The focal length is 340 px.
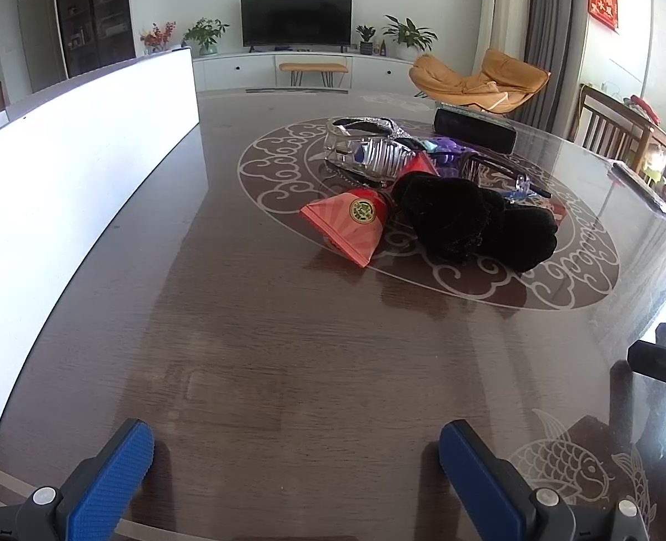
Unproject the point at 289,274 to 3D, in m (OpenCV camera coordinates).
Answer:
(-0.021, 0.002, 0.169)

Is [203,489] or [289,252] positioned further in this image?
[289,252]

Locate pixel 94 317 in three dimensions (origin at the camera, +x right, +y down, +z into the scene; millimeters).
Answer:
(-117, 19, 138)

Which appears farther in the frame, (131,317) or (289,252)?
(289,252)

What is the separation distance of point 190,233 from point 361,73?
2.753 metres

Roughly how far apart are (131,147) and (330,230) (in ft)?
0.571

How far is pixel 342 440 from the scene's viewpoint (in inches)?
4.24

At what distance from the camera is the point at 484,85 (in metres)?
1.537

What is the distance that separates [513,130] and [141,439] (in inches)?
17.61

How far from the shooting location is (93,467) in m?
0.062

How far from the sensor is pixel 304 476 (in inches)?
3.81

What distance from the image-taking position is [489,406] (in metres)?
0.121

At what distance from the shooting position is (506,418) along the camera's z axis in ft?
0.385

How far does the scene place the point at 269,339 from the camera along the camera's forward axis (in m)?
0.138

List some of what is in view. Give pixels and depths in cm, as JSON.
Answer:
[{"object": "red paper fan", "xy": [349, 218], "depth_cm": 17.8}, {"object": "desk", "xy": [245, 329], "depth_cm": 14.1}]

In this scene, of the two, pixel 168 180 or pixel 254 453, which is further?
pixel 168 180

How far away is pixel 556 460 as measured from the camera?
0.103 m

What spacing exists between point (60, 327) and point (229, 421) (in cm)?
10.7
